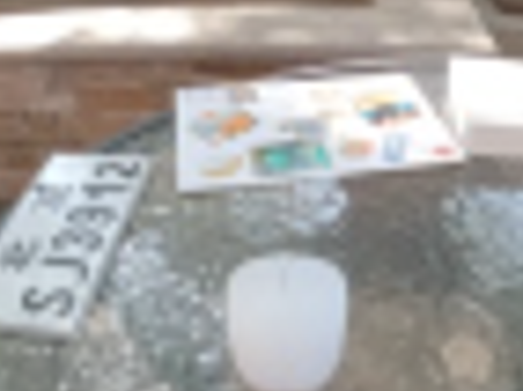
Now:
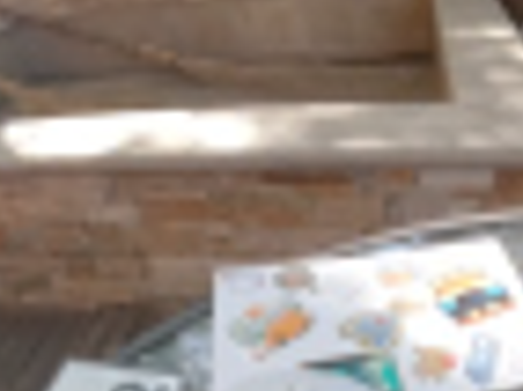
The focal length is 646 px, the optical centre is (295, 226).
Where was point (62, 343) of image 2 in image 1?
hidden
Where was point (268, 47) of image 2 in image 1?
out of view
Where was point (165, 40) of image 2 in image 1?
out of view
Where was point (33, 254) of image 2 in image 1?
out of view
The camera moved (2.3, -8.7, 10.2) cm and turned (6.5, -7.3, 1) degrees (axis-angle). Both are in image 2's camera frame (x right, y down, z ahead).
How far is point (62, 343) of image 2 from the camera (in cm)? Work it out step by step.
Same point in image 1: hidden, so can't triangulate
Depth by eye ≈ 155.5 cm
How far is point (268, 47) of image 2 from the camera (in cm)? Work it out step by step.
Same point in image 1: out of view, so can't triangulate
Depth by eye ≈ 305.3 cm
